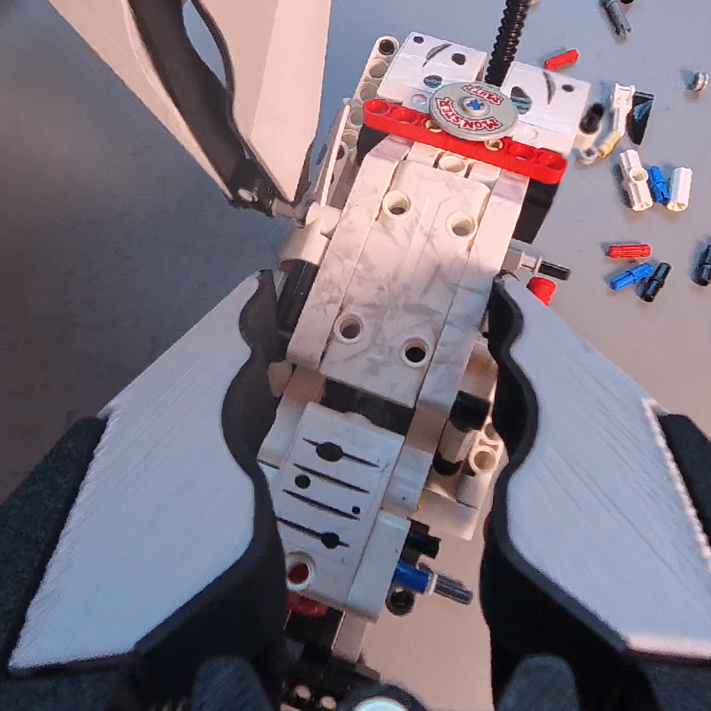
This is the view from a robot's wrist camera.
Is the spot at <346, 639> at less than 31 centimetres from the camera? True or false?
true
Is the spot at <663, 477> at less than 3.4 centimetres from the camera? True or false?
false
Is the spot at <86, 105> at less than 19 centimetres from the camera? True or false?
false
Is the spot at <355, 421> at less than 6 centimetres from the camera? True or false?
false
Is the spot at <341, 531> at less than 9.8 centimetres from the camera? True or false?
false
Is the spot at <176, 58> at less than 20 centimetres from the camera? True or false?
true
